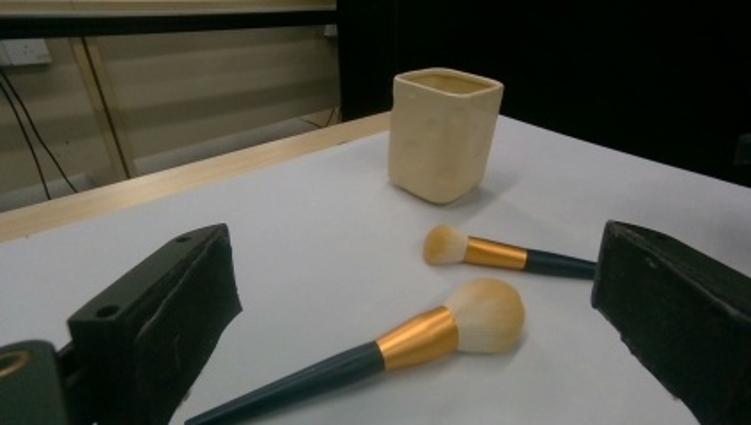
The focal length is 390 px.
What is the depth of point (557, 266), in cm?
28.9
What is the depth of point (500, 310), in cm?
22.0
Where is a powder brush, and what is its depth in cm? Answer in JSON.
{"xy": [473, 324], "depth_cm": 21.7}
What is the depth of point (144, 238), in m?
0.306
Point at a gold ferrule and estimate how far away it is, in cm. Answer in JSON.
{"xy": [424, 339], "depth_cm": 21.3}
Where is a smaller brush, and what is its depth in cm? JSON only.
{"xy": [449, 247], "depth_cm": 29.0}
